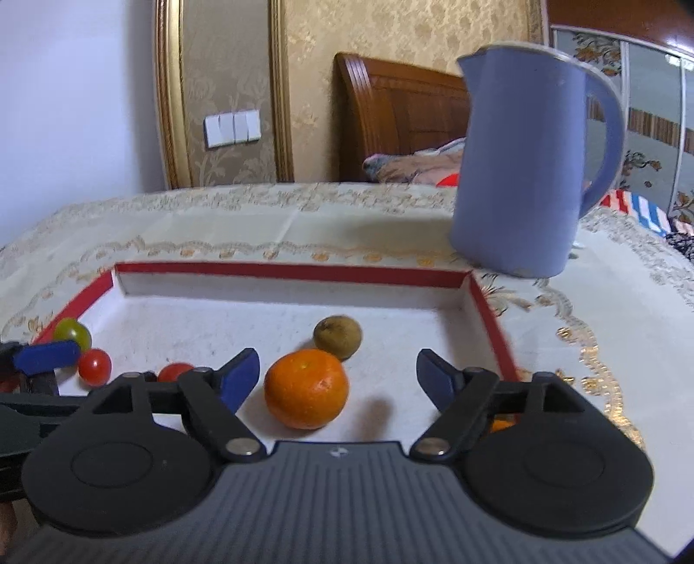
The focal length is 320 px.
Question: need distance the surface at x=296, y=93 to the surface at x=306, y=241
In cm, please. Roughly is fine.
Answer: It comes to 86 cm.

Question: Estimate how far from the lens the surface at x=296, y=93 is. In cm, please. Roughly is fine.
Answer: The depth is 99 cm.

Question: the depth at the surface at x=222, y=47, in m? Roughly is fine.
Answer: 0.73 m or so.

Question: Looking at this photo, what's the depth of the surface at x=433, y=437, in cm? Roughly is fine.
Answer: I'd estimate 6 cm.

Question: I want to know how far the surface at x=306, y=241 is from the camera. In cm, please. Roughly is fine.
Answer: Around 37 cm.

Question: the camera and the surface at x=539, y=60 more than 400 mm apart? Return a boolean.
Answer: False

